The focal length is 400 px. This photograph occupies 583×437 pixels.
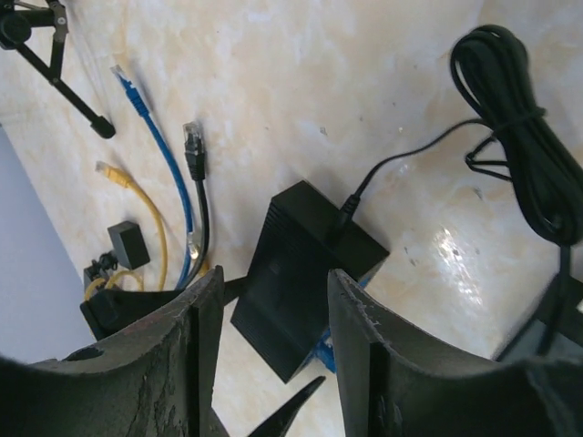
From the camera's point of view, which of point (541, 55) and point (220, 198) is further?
point (220, 198)

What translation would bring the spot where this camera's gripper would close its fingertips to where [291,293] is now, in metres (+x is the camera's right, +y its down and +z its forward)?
(0.006, 0.025, 0.093)

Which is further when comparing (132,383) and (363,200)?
(363,200)

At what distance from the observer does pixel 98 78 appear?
380mm

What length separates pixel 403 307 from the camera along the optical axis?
21.9cm

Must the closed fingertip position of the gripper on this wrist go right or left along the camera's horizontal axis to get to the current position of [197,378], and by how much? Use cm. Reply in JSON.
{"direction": "left", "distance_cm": 1.8}

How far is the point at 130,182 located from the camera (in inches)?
15.94

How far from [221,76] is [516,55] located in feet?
0.591

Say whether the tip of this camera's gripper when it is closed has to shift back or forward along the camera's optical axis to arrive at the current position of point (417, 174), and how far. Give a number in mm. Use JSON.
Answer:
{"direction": "forward", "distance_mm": 34}

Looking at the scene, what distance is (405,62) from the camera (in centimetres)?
16.7

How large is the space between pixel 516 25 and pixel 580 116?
0.125 ft

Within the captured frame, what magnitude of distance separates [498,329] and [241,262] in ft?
0.638

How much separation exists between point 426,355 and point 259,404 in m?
0.375

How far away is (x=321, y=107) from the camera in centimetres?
20.7

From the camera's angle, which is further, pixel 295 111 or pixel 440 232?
pixel 295 111

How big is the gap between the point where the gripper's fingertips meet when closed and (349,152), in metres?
0.087

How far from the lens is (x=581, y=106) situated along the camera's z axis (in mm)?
132

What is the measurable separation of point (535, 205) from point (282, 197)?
0.413 ft

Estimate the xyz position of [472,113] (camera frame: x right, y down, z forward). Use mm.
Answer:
(72, -42, 156)

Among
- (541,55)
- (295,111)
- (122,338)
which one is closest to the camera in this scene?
(122,338)

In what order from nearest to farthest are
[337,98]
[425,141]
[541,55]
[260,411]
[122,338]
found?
[122,338] → [541,55] → [425,141] → [337,98] → [260,411]

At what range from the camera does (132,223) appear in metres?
0.453

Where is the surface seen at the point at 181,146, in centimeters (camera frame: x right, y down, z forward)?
(-8.9, -5.9, 31.9)

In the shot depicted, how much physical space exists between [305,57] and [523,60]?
110mm

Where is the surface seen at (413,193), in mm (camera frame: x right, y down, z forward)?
(58, -12, 189)

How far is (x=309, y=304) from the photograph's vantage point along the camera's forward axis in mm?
233

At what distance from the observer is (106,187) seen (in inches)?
18.73
